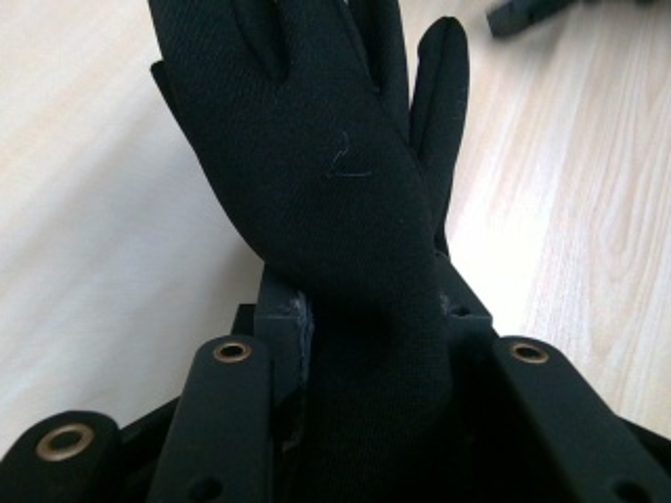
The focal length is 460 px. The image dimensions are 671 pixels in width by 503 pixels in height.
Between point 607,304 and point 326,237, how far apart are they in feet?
0.583

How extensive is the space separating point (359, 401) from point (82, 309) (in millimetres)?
122

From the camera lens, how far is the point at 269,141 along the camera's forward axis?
9.0cm

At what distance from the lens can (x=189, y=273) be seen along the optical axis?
0.171 meters

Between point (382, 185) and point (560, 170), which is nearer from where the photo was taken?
point (382, 185)

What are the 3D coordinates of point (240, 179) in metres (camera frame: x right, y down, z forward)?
(-0.019, -0.015, 0.091)

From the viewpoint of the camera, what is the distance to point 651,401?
0.200 meters

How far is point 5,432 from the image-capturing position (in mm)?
139

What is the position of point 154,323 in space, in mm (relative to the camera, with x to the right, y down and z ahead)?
(-66, 26, 162)

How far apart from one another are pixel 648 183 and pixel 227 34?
0.801 feet

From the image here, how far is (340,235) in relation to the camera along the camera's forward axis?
8.8 centimetres

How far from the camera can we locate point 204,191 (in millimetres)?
184

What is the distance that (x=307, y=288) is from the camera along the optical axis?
0.091 metres

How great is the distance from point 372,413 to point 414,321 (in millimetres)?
18

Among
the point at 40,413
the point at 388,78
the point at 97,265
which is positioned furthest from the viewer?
the point at 97,265

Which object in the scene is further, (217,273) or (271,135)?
(217,273)

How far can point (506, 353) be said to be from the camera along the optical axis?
76 mm

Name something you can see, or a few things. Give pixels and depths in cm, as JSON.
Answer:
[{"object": "glove", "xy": [330, 158], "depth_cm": 9.0}]
